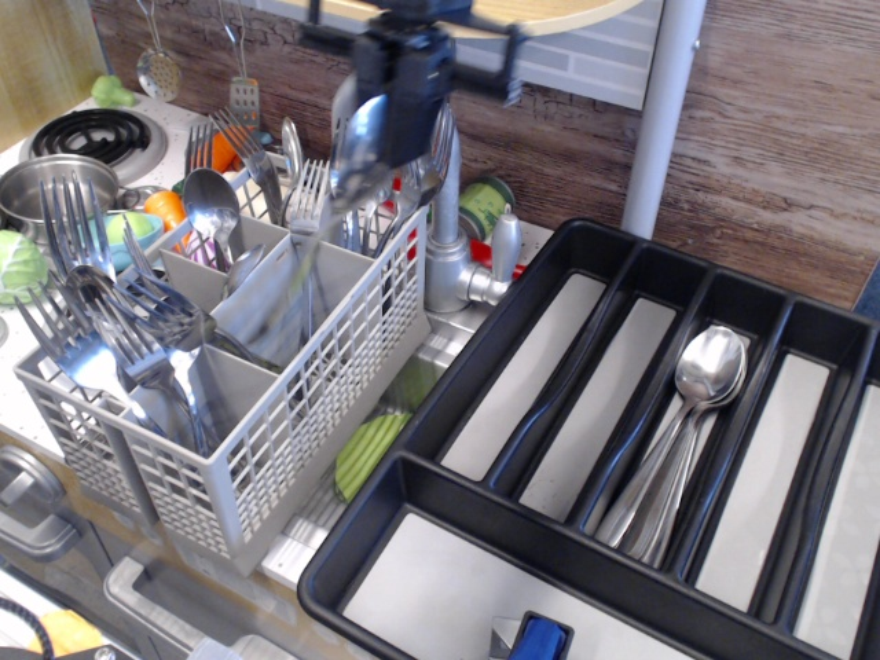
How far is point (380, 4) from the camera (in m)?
0.336
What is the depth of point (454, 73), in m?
0.341
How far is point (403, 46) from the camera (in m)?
0.353
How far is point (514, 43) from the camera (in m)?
0.329
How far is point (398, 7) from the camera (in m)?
0.331
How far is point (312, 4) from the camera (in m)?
0.358
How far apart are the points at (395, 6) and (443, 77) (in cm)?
3.4
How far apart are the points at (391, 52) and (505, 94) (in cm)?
5.3
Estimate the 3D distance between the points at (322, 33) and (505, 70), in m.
0.084
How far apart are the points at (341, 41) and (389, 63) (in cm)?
2.4
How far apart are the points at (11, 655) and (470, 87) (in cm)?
26.1
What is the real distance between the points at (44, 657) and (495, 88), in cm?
25.8
